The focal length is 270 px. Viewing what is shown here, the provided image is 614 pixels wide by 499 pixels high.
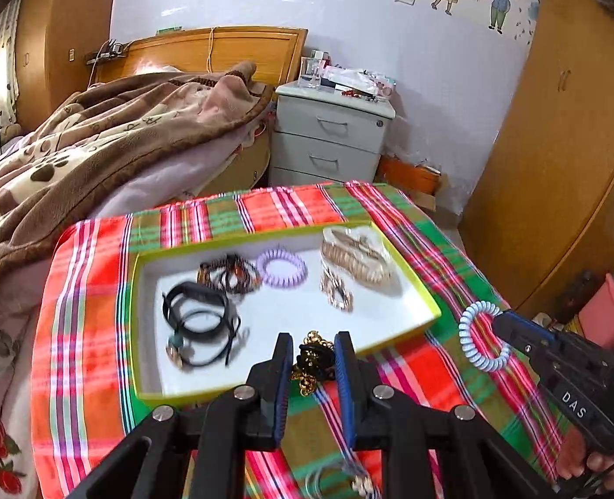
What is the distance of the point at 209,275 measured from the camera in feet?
0.851

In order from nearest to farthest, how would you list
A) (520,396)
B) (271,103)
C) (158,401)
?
(158,401) → (520,396) → (271,103)

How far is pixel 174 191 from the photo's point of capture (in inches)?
20.76

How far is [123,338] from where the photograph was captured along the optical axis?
0.642 feet

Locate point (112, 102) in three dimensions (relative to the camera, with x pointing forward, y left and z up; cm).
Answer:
(80.2, 83.5, 65.4)

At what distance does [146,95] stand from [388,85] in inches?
38.18

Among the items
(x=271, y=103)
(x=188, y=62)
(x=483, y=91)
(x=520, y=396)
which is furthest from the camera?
(x=188, y=62)

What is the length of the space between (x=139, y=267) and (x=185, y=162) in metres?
0.383

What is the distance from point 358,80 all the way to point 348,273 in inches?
36.01

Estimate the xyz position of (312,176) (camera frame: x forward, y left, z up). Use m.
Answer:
(0.961, -0.018, 0.267)

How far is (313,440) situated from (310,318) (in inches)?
4.48

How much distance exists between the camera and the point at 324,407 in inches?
7.34

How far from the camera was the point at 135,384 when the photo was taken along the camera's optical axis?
14.3 centimetres

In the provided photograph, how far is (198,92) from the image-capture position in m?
0.831

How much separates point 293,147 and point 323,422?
88.2cm

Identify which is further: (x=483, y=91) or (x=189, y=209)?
(x=483, y=91)

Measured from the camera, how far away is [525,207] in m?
0.766

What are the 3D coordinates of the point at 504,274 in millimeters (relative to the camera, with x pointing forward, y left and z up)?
(843, -769, -81)

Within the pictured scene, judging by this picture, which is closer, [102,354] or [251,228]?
[102,354]

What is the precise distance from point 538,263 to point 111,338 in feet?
3.467

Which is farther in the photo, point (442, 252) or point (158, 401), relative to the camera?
point (442, 252)

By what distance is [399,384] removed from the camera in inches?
8.28

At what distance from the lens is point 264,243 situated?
291 mm
